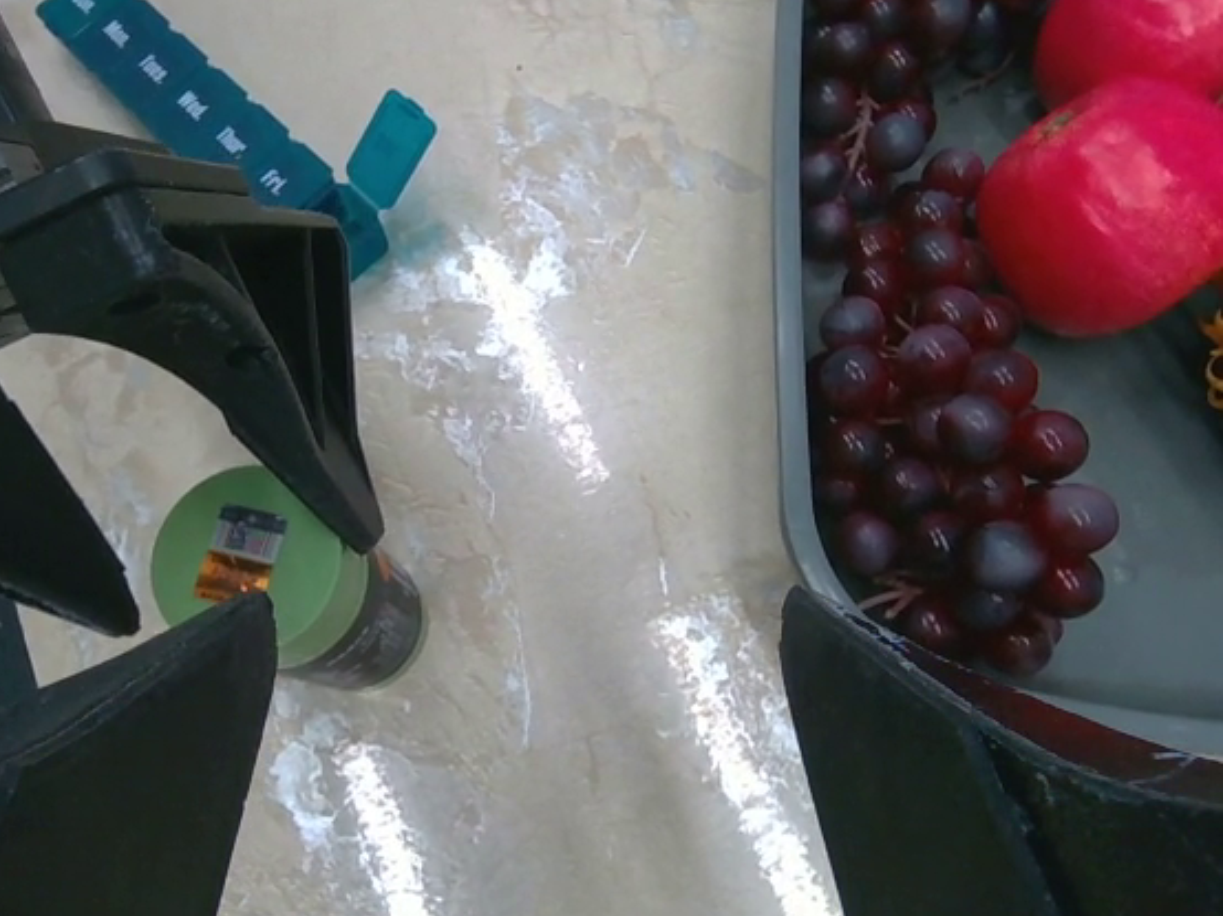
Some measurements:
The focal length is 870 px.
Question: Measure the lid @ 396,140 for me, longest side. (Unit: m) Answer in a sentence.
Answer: It's about 0.040 m long.

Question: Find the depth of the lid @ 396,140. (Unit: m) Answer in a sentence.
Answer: The camera is 0.331 m from the lid @ 396,140.

